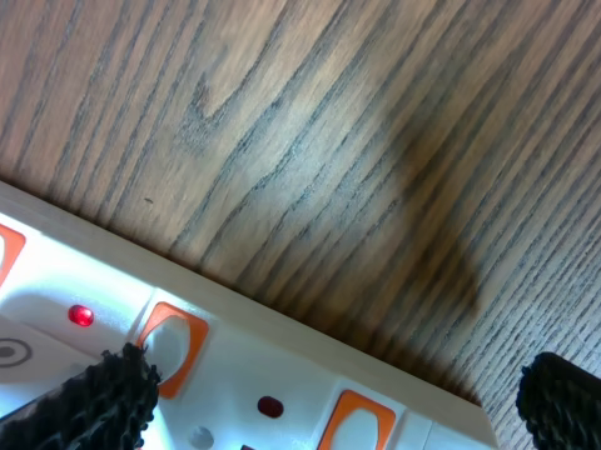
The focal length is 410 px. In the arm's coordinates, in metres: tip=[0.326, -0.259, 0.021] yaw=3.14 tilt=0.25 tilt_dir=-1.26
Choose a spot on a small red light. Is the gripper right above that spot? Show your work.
Small red light: at (82, 316)
Where the gripper would land: (354, 320)
Error right in the picture ~ -0.069 m
Error up in the picture ~ 0.008 m
Picture right, in the arm's axes = (cos(yaw), sin(yaw)) = (cos(3.14), sin(3.14)) = (-1.000, 0.002)
Picture up, in the arm's axes = (-sin(yaw), cos(yaw)) = (-0.002, -1.000)
Move = error right * picture right + error up * picture up = -0.069 * (-1.000, 0.002) + 0.008 * (-0.002, -1.000) = (0.069, -0.008) m
Goal = tip + move = (0.326, -0.259) + (0.069, -0.008) = (0.395, -0.267) m
Length of the move = sqrt(0.069**2 + (-0.008)**2) = 0.069 m
Lined up (within 0.02 m)? 0.069 >= 0.02, so no
